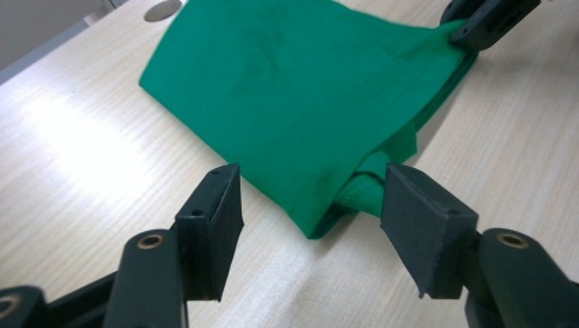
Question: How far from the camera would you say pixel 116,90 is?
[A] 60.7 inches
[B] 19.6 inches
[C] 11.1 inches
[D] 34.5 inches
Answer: [C]

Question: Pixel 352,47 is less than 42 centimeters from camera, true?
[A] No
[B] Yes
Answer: [B]

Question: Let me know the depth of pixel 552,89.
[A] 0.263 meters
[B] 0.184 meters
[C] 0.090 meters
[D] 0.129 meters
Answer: [B]

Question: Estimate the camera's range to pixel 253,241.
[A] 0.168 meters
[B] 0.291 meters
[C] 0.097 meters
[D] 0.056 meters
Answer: [A]

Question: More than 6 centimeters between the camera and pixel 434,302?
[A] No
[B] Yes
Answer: [B]

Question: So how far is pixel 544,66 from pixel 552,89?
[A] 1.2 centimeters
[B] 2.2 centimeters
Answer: [B]

